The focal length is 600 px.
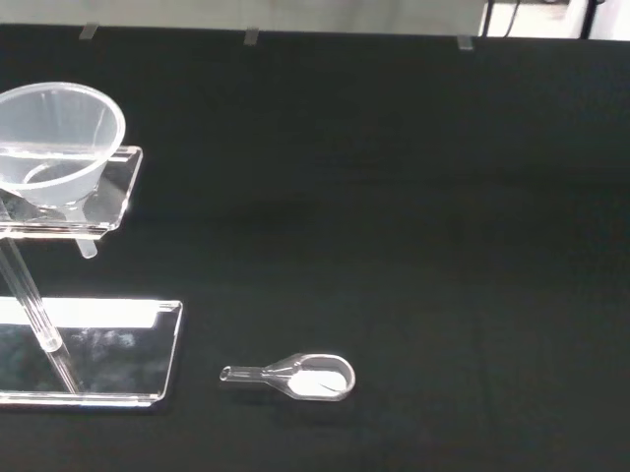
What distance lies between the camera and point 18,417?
45.9 cm

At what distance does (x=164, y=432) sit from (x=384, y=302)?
0.217 metres

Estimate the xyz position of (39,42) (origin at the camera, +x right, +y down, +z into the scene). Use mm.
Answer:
(-387, -272, 846)

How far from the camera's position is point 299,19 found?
127.7 centimetres

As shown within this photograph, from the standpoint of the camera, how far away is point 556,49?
2.889 feet

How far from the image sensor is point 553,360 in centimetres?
51.1

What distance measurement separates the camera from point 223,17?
4.170 feet

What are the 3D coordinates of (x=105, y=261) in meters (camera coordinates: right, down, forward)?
(-0.200, 0.023, 0.571)

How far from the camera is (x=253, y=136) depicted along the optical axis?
715mm

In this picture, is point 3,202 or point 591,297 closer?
point 3,202

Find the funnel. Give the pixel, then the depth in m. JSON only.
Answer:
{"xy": [54, 133], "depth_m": 0.382}

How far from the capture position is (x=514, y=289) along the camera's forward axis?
56.4cm

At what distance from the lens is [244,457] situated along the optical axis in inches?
17.43

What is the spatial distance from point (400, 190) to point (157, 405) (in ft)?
1.106

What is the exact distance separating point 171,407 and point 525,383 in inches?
11.17

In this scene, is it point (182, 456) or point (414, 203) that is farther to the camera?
point (414, 203)

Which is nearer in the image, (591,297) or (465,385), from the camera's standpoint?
(465,385)

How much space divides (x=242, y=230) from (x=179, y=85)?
28.3 centimetres
